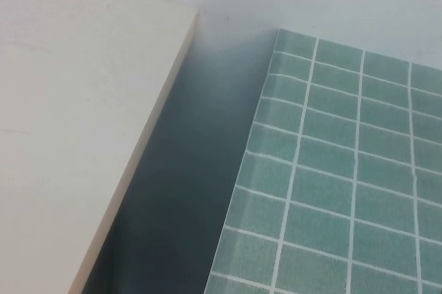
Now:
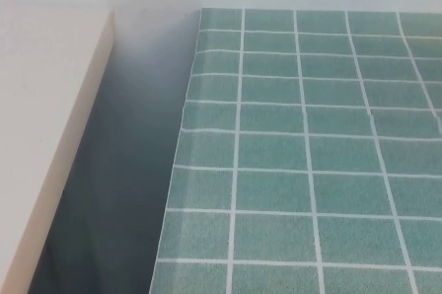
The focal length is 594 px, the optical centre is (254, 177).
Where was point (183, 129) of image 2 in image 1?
[247, 151]
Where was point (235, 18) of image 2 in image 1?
[308, 46]
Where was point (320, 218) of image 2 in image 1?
[354, 265]
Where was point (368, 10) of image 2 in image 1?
[431, 66]
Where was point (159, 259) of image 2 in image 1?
[213, 272]
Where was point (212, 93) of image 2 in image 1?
[278, 119]
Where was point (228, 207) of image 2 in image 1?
[277, 236]
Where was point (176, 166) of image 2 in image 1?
[237, 186]
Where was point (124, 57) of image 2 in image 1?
[197, 54]
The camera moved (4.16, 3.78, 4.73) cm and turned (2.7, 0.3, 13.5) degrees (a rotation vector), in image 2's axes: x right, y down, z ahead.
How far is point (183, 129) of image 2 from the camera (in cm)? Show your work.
Match in image 1: (247, 151)
Lens distortion: small
Corrected for the turn = (247, 151) rotated by (-2.7, -0.3, -13.5) degrees = (241, 181)
Shift in x = 241 - 183 = 58 px
Pixels from centre = 241 - 254 = -13 px
Depth = (focal length * move right - pixels from centre * move ahead) / shift = (594 * 4.16 - (-13) * 4.73) / 58 = (2471.04 - (-61.49)) / 58 = 2532.53 / 58 = 43.7 cm
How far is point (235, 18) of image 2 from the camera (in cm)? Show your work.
Match in image 1: (308, 46)
Lens distortion: small
Corrected for the turn = (308, 46) rotated by (-2.7, -0.3, -13.5) degrees = (276, 66)
Shift in y = 66 - 18 = 48 px
Pixels from centre = 66 - 177 = -111 px
Depth = (focal length * move down - pixels from centre * move ahead) / shift = (594 * 3.78 - (-111) * 4.73) / 48 = (2245.32 - (-525.03)) / 48 = 2770.35 / 48 = 57.7 cm
